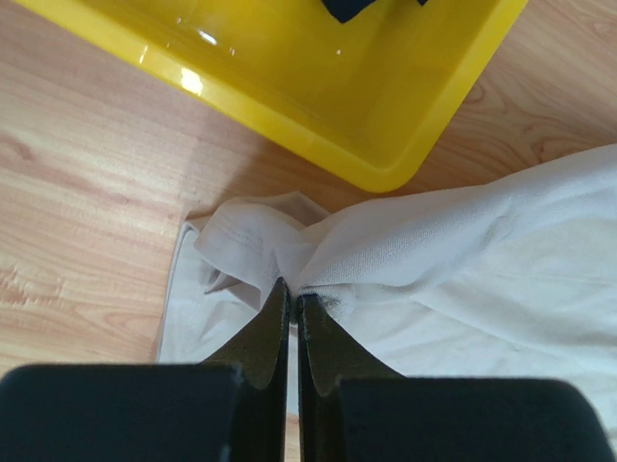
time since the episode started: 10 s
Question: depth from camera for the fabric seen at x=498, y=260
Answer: 29.0 cm

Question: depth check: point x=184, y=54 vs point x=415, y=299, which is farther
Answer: point x=415, y=299

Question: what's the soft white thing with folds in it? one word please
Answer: cloth

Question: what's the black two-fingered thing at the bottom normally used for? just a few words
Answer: gripping and picking things up

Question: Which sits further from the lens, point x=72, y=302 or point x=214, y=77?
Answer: point x=72, y=302

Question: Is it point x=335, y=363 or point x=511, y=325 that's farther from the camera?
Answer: point x=511, y=325

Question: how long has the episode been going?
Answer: it's been going for 10 seconds.

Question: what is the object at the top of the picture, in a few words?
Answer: a yellow plastic bin

